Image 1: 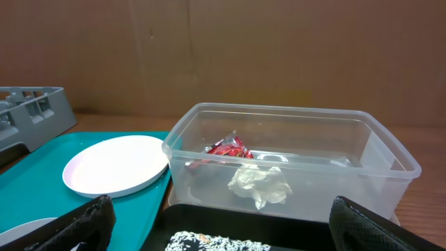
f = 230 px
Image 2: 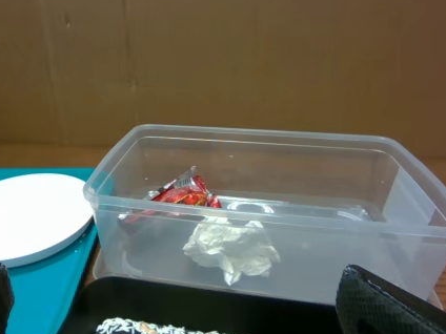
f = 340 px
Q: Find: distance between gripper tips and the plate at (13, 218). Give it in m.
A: 0.395 metres
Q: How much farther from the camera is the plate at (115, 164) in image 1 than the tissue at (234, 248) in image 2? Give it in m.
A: 0.138 metres
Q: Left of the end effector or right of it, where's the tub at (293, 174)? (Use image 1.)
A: right
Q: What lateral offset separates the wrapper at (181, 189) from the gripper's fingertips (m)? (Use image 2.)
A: right by 0.009 metres
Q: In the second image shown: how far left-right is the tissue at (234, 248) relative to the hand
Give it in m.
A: right by 0.052 metres
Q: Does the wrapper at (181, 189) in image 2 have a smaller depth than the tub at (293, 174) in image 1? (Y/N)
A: N
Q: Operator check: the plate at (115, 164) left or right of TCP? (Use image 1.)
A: left
